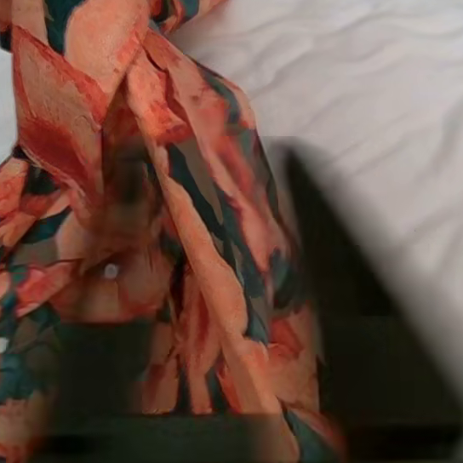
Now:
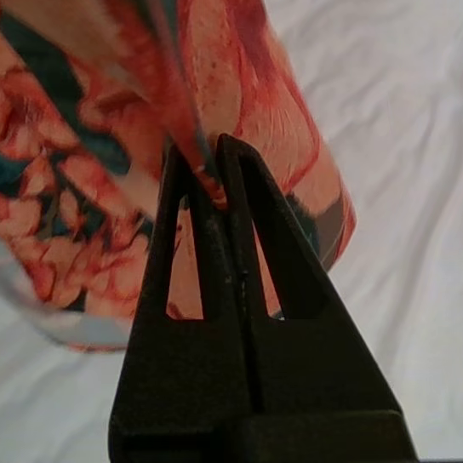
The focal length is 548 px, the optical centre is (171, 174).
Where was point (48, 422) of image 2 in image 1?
out of view
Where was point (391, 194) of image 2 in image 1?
out of view
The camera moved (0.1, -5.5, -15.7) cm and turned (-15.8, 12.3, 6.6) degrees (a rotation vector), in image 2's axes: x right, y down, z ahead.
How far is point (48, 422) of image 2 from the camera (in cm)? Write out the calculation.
Match in image 1: out of view, so can't triangulate
Depth by eye ≈ 56.4 cm
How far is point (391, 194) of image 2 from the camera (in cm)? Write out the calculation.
Match in image 1: out of view, so can't triangulate
Depth by eye ≈ 56.2 cm
